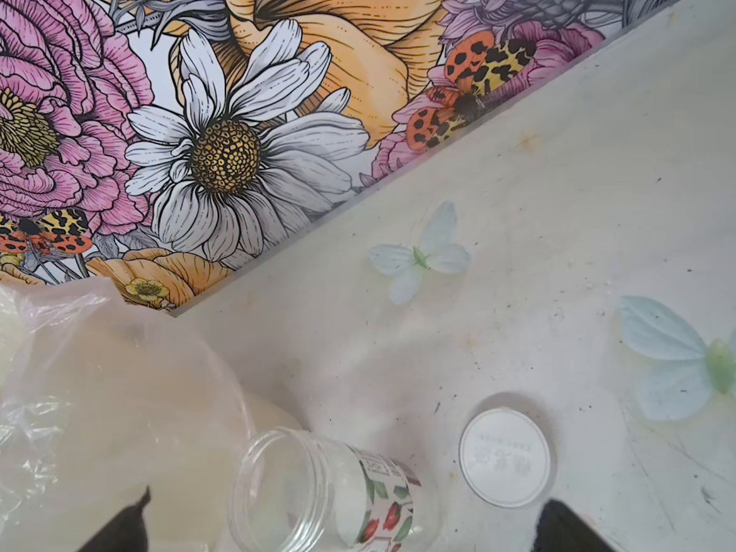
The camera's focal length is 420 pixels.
<question>After turning the image a quarter turn clockwise, would the small jar @ (325, 502) sit above or below the lid @ (506, 457)?</question>
<answer>Above.</answer>
<question>Which direction, left or right, must x grow across the image so that the small jar @ (325, 502) gets a larger x than the lid @ (506, 457)?</question>
<answer>Left.</answer>
